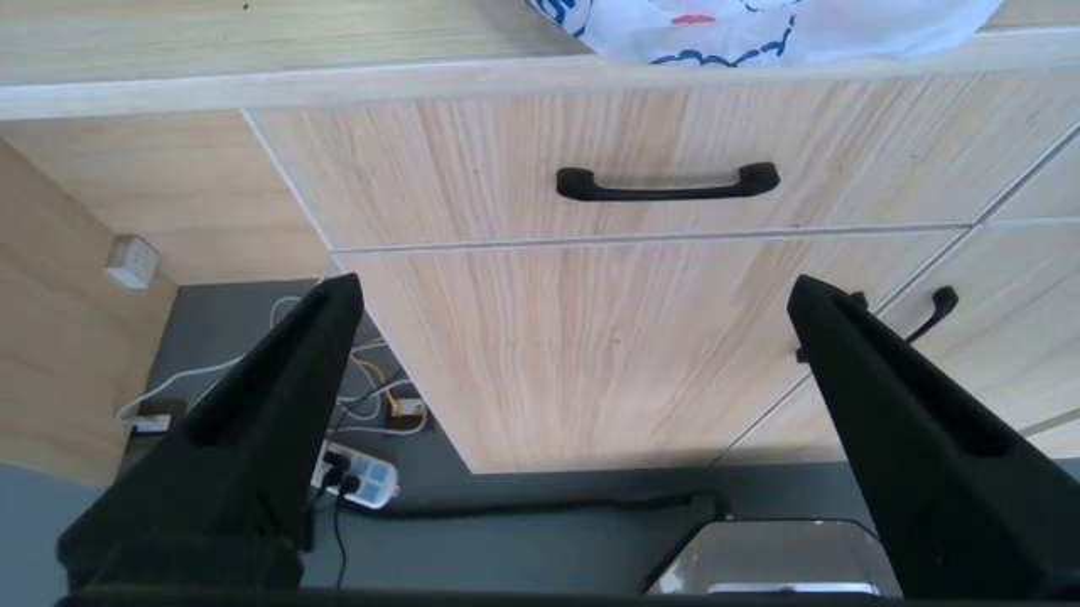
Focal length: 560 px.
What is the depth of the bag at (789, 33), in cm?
23.6
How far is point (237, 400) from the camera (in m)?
0.088
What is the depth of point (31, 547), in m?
0.993
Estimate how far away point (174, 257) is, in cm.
111.4
